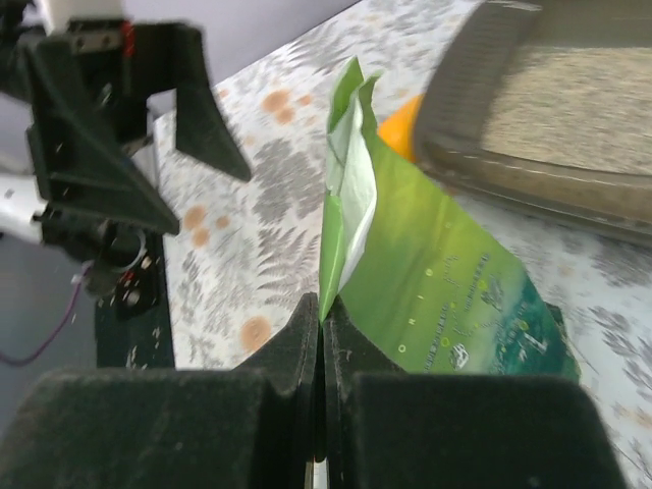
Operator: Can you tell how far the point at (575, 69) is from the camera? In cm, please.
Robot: approximately 44.9 cm
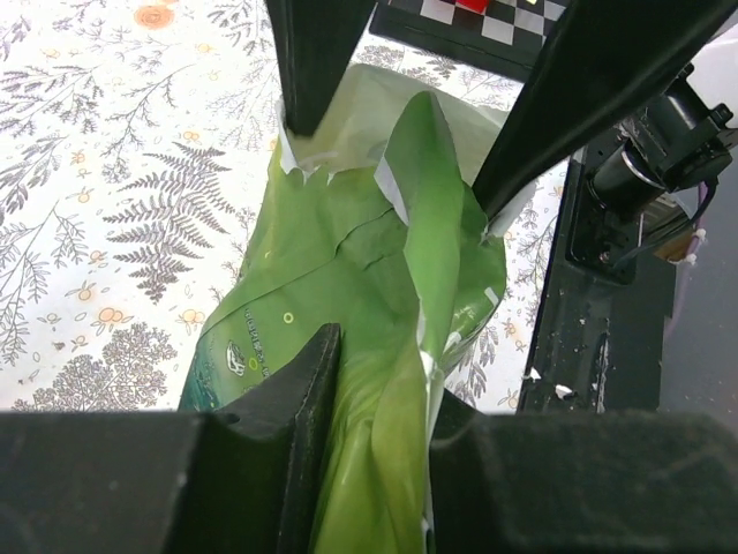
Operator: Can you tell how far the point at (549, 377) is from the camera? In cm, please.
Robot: approximately 38.6 cm
